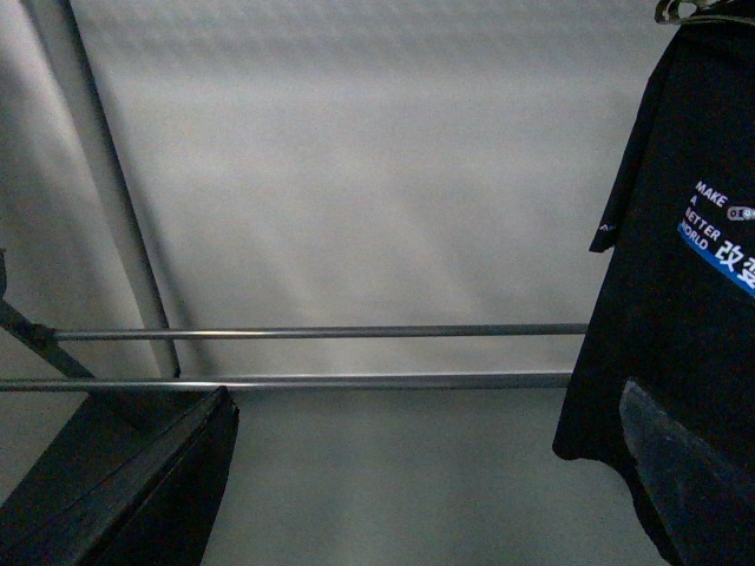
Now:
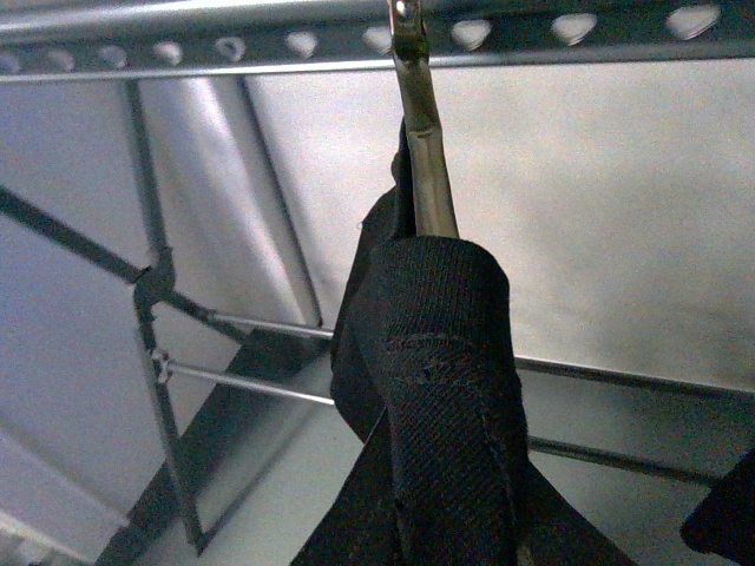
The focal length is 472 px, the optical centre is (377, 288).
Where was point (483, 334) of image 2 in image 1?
on the gripper
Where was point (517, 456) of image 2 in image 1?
on the gripper
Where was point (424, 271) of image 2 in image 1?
moved
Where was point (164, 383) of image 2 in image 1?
out of view
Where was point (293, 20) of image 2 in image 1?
out of view
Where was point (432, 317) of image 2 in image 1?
out of view
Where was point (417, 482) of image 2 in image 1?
on the gripper
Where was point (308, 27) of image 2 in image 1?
out of view
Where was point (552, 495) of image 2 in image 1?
on the gripper
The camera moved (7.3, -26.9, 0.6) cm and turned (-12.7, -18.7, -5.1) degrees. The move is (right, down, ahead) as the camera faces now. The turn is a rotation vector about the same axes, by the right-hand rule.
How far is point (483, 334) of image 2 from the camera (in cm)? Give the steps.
Same point in image 1: it moves with the camera, so can't triangulate
Depth ≈ 7.1 cm
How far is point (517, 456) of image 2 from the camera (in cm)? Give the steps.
Same point in image 1: it moves with the camera, so can't triangulate
Depth ≈ 6.5 cm
